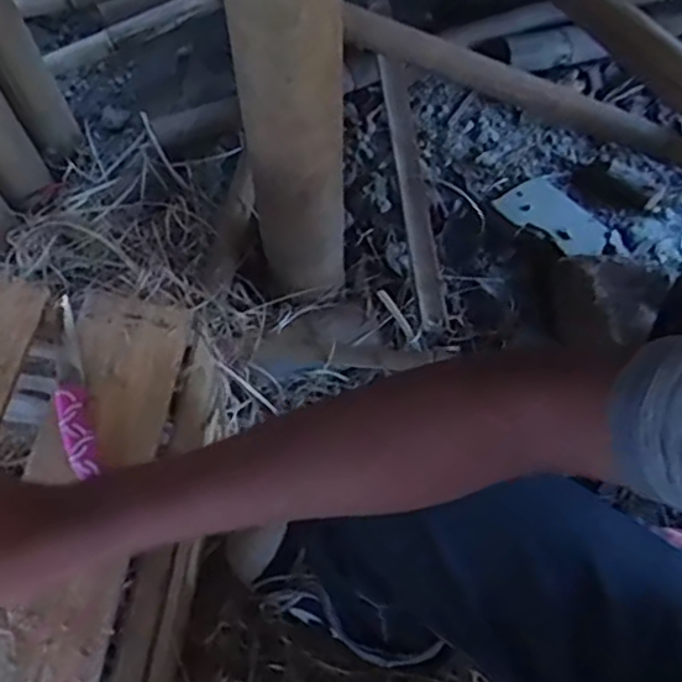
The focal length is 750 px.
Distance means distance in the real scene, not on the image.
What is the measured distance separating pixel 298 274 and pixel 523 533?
1.736 ft

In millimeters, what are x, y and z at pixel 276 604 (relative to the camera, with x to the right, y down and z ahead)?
(-71, 287, 822)

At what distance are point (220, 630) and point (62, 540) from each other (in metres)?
0.46

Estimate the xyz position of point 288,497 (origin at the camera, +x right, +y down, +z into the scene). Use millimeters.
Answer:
(-29, 85, 411)

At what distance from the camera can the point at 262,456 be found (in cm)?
40.8

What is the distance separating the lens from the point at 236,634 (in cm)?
81.6

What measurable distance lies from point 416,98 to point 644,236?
41.1cm

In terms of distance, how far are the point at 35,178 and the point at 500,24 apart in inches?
30.23

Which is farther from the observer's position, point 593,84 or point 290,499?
point 593,84

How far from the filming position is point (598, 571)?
0.46m

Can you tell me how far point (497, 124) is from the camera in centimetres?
118.0

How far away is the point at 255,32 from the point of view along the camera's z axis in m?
0.62

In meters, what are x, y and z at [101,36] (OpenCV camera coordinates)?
(-0.353, -0.450, 1.116)

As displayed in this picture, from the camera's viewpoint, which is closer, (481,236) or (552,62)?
(481,236)

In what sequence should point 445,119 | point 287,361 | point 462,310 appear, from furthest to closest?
point 445,119
point 462,310
point 287,361

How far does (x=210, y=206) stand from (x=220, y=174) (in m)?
0.07

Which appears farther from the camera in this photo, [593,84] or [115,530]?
[593,84]

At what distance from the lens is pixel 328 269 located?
3.050 feet

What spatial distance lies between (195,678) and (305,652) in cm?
12.1

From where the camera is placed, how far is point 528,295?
1016mm

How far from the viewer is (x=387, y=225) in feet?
3.57

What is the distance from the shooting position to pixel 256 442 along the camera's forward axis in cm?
41.0

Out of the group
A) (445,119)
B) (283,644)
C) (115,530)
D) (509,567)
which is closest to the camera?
(115,530)
